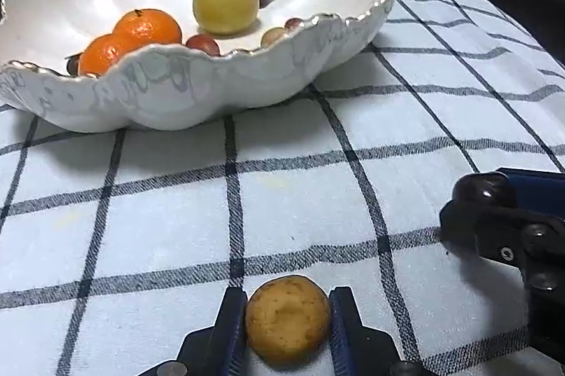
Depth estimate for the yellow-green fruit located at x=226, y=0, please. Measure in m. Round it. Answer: 0.24 m.
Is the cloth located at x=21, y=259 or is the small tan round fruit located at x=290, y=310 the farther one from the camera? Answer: The cloth.
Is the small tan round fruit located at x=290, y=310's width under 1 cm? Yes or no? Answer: No.
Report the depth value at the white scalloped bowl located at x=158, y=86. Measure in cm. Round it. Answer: 14 cm.
